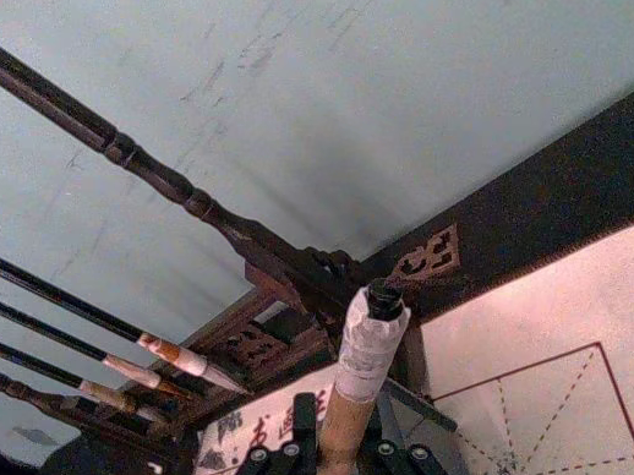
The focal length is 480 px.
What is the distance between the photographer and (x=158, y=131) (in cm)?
33.4

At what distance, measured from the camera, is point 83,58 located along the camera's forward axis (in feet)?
0.979

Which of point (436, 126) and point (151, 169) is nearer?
point (151, 169)

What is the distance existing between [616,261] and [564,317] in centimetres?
3.5

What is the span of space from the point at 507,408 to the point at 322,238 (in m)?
0.205

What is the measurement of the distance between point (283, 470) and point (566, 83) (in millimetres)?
270

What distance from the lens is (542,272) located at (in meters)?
0.255

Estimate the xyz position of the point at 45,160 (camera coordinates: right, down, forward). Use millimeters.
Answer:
(-203, -57, 360)

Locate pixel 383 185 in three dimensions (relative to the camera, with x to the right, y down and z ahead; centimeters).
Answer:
(4.8, -3.8, 35.2)

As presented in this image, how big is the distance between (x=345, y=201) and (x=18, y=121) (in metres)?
0.239

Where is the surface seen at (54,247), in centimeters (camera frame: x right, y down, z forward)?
(-23.7, 0.9, 43.1)

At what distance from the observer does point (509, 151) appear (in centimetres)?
32.3

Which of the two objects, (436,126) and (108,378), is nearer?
(436,126)

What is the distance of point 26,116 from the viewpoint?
13.12 inches

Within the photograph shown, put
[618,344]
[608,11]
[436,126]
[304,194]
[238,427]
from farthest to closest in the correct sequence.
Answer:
[238,427], [304,194], [436,126], [608,11], [618,344]

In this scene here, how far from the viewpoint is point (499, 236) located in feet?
0.974

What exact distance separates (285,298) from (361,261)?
6.54 inches

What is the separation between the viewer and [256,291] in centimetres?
25.9

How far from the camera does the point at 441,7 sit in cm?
26.4

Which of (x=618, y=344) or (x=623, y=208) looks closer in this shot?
(x=618, y=344)

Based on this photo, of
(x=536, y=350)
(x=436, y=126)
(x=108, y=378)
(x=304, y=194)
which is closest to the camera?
(x=536, y=350)

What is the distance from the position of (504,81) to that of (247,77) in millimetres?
155

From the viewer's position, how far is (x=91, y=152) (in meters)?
0.352
